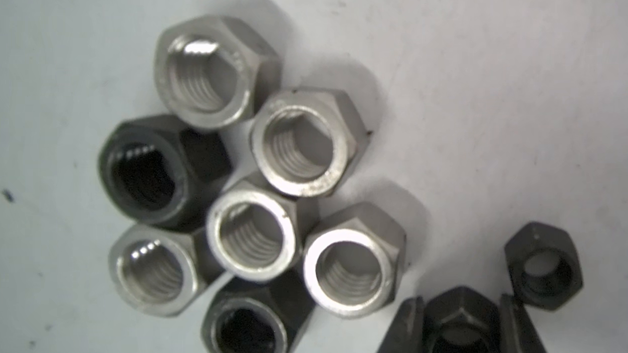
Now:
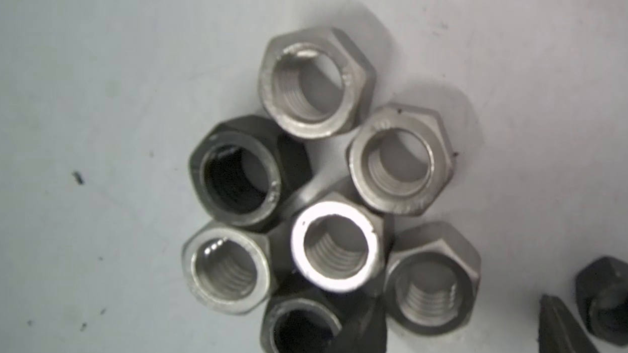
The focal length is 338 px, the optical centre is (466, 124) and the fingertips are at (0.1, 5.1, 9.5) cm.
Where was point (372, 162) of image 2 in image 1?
[280, 147]
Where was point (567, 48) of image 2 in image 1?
[466, 13]
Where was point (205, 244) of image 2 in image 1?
[130, 248]
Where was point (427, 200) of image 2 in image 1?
[334, 179]
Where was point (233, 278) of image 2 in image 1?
[166, 280]
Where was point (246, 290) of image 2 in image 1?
[175, 291]
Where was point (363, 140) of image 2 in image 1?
[262, 124]
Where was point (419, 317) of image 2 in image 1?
[345, 299]
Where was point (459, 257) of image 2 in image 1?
[375, 234]
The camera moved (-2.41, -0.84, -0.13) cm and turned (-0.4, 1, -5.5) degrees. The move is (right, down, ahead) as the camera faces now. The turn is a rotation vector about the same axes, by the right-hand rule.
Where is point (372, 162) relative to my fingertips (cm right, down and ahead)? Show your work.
Match in image 1: (280, 147)
Lens distortion: small
With the camera's turn undone = (280, 147) rotated by (0.4, -1, 5.5) degrees = (271, 126)
Parallax in x = 271 - 372 = -101 px
Pixels from centre = 271 - 466 = -195 px
Depth = (focal length * move right - pixels from centre * move ahead) / parallax = (338 * (-2.41) - (-195) * (-0.13)) / (-101) = (-814.58 - 25.35) / (-101) = -839.93 / (-101) = 8.3 cm
Right of the camera = (x - centre x) * depth / focal length = (372 - 466) * 8.3 / 338 = -2.3 cm
Down from the camera = (y - centre y) * depth / focal length = (162 - 124) * 8.3 / 338 = 0.9 cm
From the fingertips = (right, down, depth) - fingertips = (-2.3, 0.9, 8.3) - (0.1, 5.1, 9.5) = (-2.4, -4.2, -1.2) cm
Would closing now pinch that exact spot? no
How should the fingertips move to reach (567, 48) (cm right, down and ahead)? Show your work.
Match in image 1: (466, 13)
Lens distortion: small
With the camera's turn undone = (466, 13) rotated by (0.4, -1, 5.5) degrees = (471, 11)
Parallax in x = 471 - 567 = -96 px
Pixels from centre = 471 - 466 = 5 px
Depth = (focal length * move right - pixels from centre * move ahead) / parallax = (338 * (-2.41) - 5 * (-0.13)) / (-96) = (-814.58 - (-0.65)) / (-96) = -813.93 / (-96) = 8.5 cm
Right of the camera = (x - centre x) * depth / focal length = (567 - 466) * 8.5 / 338 = 2.5 cm
Down from the camera = (y - centre y) * depth / focal length = (48 - 124) * 8.5 / 338 = -1.9 cm
From the fingertips = (right, down, depth) - fingertips = (2.5, -1.9, 8.5) - (0.1, 5.1, 9.5) = (2.4, -7.0, -1.0) cm
Would closing now pinch that exact spot? no
